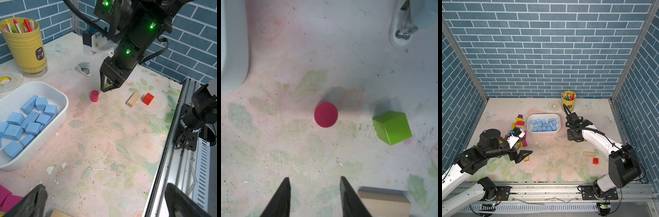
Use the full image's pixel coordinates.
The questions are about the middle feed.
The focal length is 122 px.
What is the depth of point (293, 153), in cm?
18.7
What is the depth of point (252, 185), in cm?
19.3
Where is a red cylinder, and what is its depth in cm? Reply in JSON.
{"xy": [325, 114], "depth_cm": 15.0}
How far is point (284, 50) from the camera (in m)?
0.17
